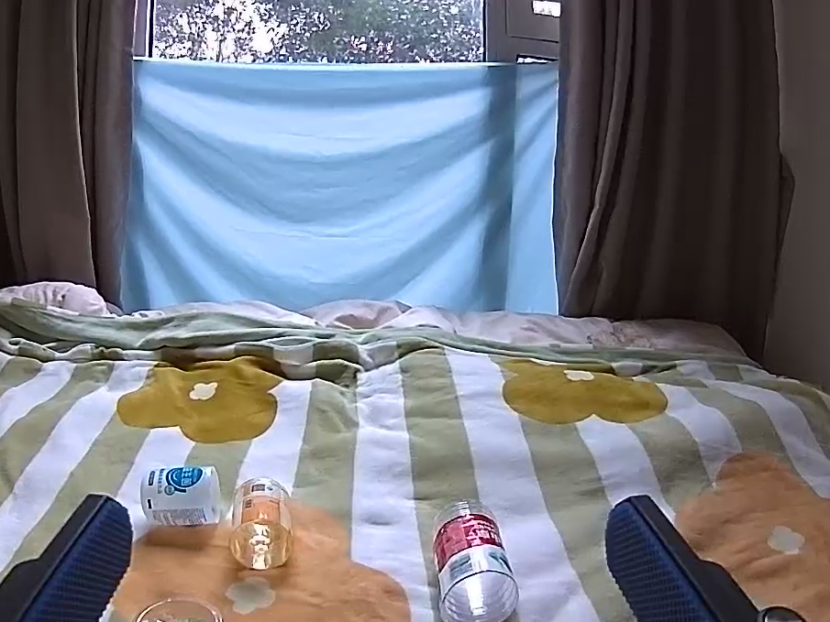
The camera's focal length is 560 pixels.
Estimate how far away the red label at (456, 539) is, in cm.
48.4
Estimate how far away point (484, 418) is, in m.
0.716
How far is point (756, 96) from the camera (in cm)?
105.6
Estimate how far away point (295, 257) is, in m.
1.342
